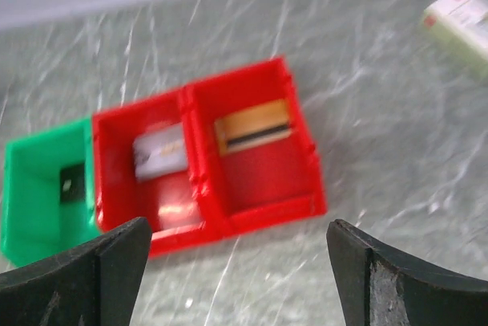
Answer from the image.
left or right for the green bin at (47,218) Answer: Left, no doubt.
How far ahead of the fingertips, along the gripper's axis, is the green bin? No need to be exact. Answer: I'd say 15cm.
